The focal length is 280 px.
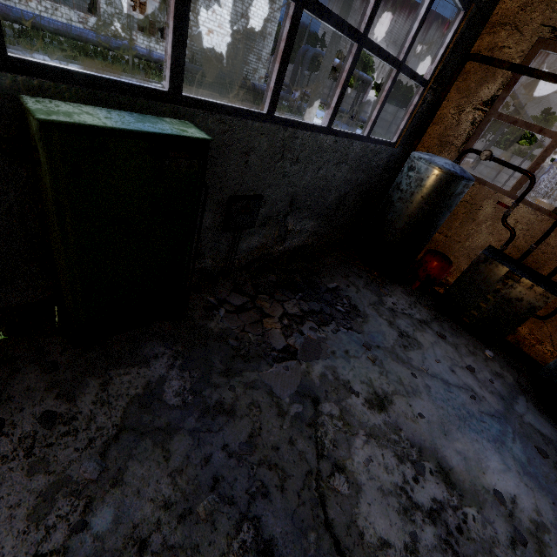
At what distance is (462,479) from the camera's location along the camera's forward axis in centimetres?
354

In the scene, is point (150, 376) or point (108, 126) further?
point (150, 376)

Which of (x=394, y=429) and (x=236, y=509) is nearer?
(x=236, y=509)

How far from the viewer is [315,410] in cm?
362

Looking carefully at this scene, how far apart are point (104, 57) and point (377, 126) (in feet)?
109

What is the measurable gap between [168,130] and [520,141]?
4142 centimetres

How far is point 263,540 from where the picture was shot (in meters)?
2.49

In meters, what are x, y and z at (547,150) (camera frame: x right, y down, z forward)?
(5.27, -2.49, 5.45)

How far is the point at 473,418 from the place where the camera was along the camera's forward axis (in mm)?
4387

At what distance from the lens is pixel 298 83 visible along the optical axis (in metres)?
26.7

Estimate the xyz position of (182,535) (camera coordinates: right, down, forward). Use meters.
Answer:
(-0.81, 2.17, 2.35)

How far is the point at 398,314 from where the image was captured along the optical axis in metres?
5.95

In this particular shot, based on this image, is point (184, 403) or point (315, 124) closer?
point (184, 403)

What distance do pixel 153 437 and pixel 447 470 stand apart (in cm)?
362

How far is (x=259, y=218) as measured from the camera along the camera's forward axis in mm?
4754

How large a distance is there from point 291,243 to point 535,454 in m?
5.28

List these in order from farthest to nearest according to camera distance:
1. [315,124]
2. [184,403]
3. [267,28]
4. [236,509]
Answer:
[267,28] → [315,124] → [184,403] → [236,509]

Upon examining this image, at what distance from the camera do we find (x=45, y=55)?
1346cm

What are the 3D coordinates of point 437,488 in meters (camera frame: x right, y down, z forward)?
(1.91, 2.52, 3.35)

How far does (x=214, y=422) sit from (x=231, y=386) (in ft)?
1.52

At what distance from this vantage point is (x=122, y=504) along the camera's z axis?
7.81ft

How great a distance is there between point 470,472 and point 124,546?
4.03 meters

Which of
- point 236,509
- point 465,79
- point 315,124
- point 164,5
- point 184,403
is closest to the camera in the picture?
point 236,509
